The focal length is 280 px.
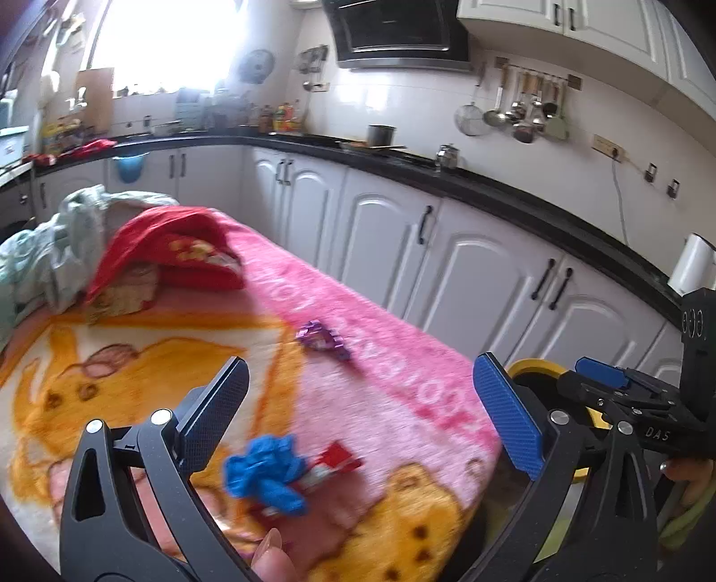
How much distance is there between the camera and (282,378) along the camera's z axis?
0.282 meters

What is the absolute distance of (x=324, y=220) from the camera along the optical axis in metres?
1.149

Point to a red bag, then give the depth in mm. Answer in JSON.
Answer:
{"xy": [179, 251], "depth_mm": 317}

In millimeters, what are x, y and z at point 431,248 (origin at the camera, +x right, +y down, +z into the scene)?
(237, -116, 856)

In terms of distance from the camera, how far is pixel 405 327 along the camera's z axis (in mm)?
409

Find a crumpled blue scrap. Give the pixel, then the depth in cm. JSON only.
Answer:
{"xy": [264, 470], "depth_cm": 15.6}

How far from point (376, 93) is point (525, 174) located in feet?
3.271

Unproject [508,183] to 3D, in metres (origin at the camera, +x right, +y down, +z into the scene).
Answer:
(0.712, -0.481, 1.101)

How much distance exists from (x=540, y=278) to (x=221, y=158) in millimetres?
1631

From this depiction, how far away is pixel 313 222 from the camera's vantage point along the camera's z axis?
1.200 metres

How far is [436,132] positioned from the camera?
124.5 centimetres

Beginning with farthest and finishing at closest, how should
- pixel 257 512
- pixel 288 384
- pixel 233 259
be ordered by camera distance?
pixel 233 259 → pixel 288 384 → pixel 257 512

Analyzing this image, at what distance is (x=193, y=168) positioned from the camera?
1.235 m

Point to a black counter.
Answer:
(492, 188)

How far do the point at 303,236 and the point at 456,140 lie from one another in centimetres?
90.7

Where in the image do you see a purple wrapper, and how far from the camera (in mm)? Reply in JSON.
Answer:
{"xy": [322, 338], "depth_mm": 321}

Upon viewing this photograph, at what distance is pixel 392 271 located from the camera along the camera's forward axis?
984 mm

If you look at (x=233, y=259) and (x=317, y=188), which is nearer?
(x=233, y=259)

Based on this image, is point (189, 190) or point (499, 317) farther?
point (189, 190)

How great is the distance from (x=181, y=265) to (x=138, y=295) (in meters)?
0.082

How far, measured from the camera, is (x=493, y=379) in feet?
0.296
